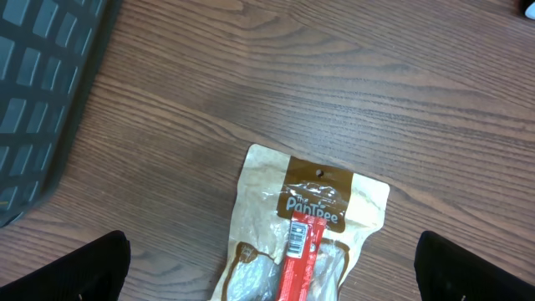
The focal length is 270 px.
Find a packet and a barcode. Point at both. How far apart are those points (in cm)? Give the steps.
Packet: at (287, 185), depth ≈ 27.0 cm
Barcode: at (298, 228), depth ≈ 25.8 cm
Offset in the image plane ≈ 4.1 cm
Depth offset = 27.0 - 25.8 = 1.2 cm
Distance = √(offset in the image plane² + depth offset²) = √(4.1² + 1.2²) = 4.3 cm
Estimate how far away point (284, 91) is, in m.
0.286
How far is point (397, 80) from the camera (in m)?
0.286
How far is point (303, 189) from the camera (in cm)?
27.0
